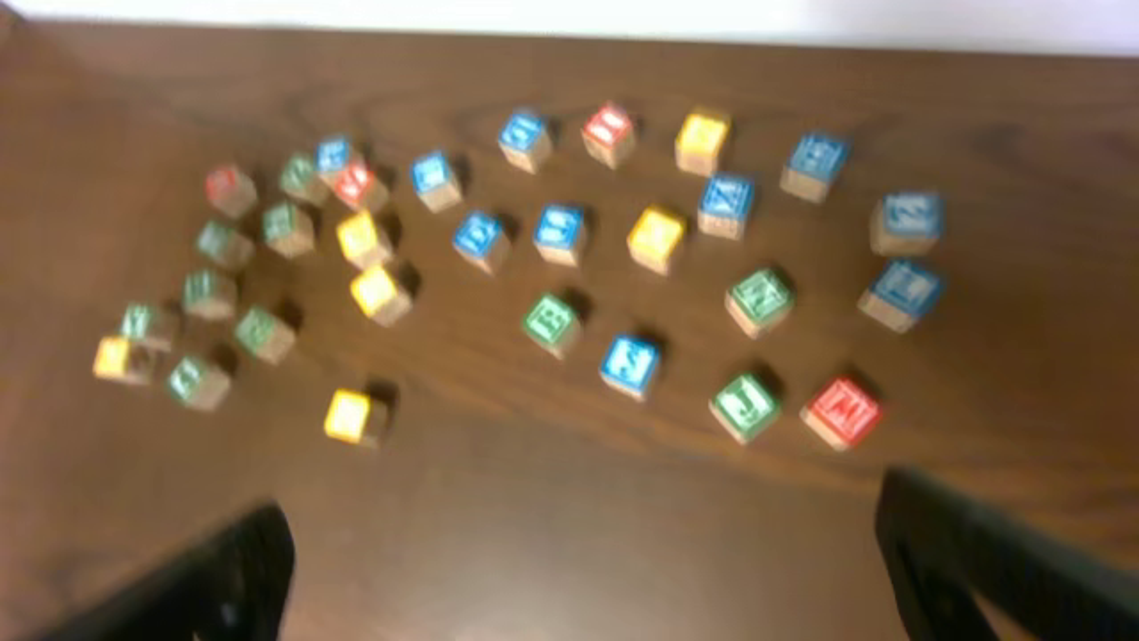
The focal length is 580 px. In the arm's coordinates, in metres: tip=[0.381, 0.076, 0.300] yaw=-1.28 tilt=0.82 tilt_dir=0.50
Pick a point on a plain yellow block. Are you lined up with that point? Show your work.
Plain yellow block: at (659, 230)
Where the gripper would land, going straight down: (668, 537)
Error right in the picture: about 0.007 m
Error up in the picture: about 0.207 m
Picture right, in the arm's axes = (cos(yaw), sin(yaw)) = (cos(-1.28), sin(-1.28)) = (0.287, -0.958)
Picture up, in the arm's axes = (-sin(yaw), cos(yaw)) = (0.958, 0.287)
Move = error right * picture right + error up * picture up = 0.007 * (0.287, -0.958) + 0.207 * (0.958, 0.287) = (0.200, 0.053) m
New position = tip + move = (0.381, 0.076) + (0.200, 0.053) = (0.581, 0.129) m
Length of the move = sqrt(0.200^2 + 0.053^2) = 0.207 m
Lined up (within 0.02 m)? 0.207 >= 0.02, so no
